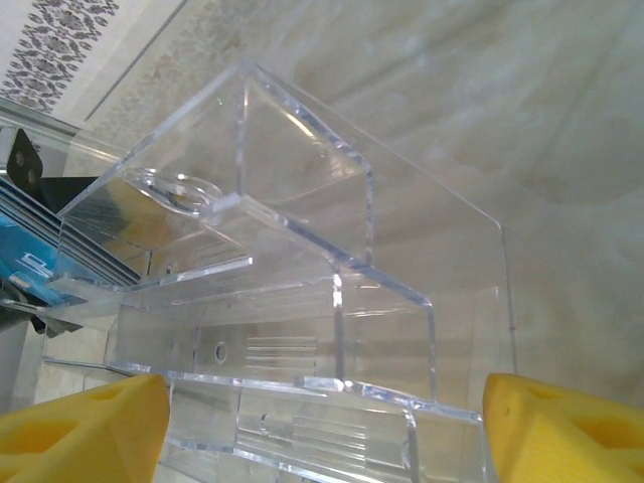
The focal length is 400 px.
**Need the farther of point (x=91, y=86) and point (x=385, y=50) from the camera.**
point (x=91, y=86)

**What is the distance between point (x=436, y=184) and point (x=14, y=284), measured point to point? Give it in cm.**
roughly 19 centimetres

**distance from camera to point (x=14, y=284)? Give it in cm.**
roughly 18 centimetres

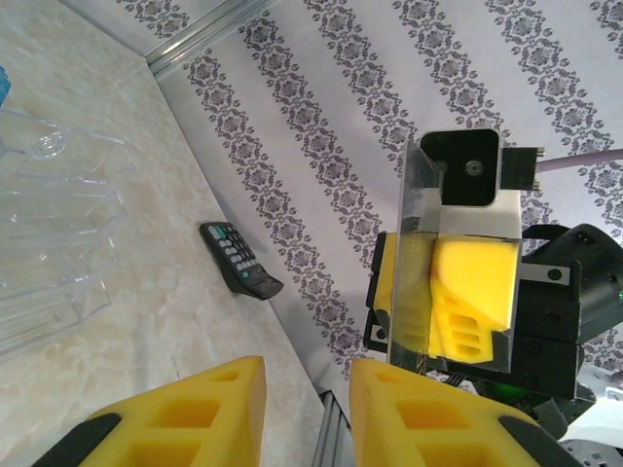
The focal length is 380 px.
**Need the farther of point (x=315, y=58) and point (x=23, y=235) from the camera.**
point (x=315, y=58)

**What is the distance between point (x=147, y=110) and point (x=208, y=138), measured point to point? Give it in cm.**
roughly 18 centimetres

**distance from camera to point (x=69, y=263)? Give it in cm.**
roughly 30 centimetres

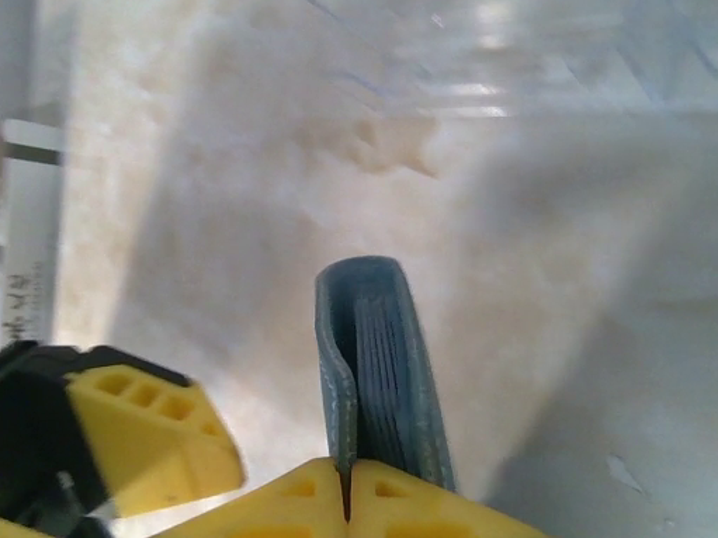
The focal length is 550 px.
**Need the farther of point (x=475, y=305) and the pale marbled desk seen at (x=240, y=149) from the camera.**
the pale marbled desk seen at (x=240, y=149)

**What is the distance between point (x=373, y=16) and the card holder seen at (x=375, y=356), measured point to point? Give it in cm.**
roughly 16 centimetres

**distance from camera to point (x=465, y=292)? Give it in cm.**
roughly 18 centimetres

